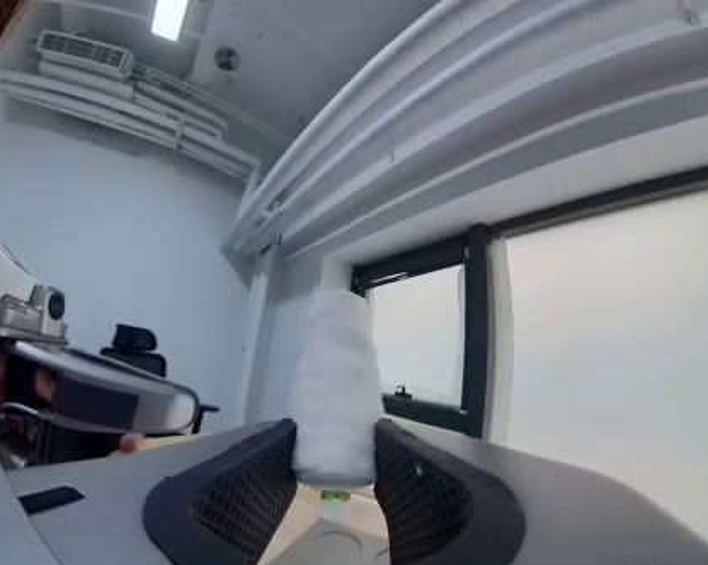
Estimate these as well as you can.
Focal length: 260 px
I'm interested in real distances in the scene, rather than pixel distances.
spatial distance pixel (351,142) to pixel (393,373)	122.7 cm
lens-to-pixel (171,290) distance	191.5 cm
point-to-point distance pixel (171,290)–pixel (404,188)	201.8 cm
